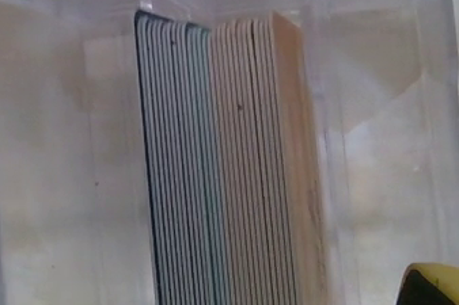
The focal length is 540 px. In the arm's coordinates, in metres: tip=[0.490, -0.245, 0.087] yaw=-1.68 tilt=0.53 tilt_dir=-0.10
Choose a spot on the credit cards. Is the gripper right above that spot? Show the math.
Credit cards: pixel (235, 212)
Going straight down, the gripper lands at: (155, 287)
Gap right in the picture ~ 0.014 m
Gap up in the picture ~ 0.014 m
Picture right, in the arm's axes = (cos(yaw), sin(yaw)) = (cos(-1.68), sin(-1.68)) = (-0.109, -0.994)
Picture up, in the arm's axes = (-sin(yaw), cos(yaw)) = (0.994, -0.109)
Move = gap right * picture right + gap up * picture up = 0.014 * (-0.109, -0.994) + 0.014 * (0.994, -0.109) = (0.012, -0.015) m
Target = tip + move = (0.490, -0.245) + (0.012, -0.015) = (0.502, -0.260) m
Distance to move = sqrt(0.012**2 + (-0.015)**2) = 0.019 m
Lined up (within 0.02 m)? 0.019 < 0.02, so yes
